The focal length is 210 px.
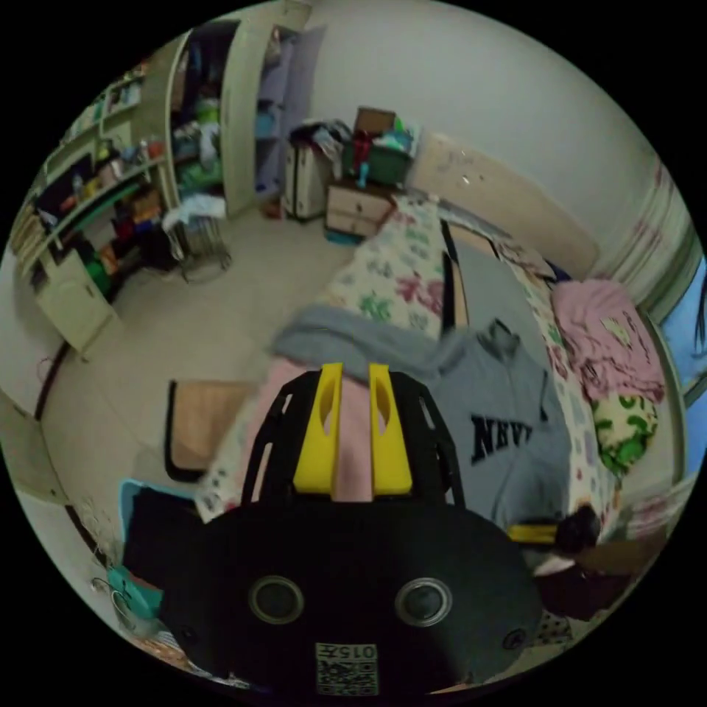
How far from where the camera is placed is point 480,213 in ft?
5.689

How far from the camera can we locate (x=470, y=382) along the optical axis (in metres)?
0.631

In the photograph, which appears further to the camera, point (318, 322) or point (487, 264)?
point (487, 264)

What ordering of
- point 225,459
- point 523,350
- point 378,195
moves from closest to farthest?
point 225,459, point 523,350, point 378,195

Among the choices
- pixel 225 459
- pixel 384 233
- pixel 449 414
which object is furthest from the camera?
pixel 384 233

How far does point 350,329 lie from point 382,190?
1926 millimetres

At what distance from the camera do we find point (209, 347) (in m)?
1.201

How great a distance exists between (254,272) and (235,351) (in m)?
0.829

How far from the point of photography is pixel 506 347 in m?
0.662

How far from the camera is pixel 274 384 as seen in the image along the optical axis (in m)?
0.485

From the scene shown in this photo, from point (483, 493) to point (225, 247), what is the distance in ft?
8.750

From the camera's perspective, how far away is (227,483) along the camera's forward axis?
367 millimetres

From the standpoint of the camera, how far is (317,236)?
202.6 centimetres

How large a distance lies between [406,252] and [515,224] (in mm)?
1936

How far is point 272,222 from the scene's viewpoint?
208.2cm

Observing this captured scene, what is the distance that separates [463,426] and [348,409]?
13.77 inches

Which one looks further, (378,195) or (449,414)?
(378,195)

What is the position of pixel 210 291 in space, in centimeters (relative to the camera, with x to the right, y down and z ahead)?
(-122.2, -59.4, 143.9)

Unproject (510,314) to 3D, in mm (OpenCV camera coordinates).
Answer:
(838, -254, 924)

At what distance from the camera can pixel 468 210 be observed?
176.2 centimetres

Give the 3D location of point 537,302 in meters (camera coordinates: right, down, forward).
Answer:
(1.341, -0.438, 1.139)

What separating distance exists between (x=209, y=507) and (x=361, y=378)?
1.581ft
